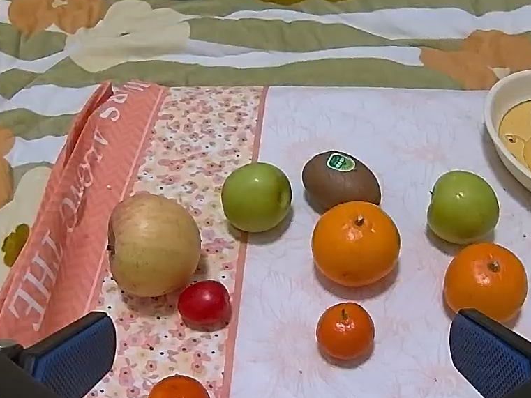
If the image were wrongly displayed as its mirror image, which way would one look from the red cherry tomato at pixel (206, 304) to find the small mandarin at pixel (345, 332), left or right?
Left

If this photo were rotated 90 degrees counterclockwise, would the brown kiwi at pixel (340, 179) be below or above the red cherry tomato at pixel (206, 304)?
Above

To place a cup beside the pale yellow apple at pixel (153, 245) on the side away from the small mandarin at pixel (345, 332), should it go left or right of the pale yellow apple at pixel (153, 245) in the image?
Left

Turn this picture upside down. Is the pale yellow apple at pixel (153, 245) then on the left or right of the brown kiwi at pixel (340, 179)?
Right

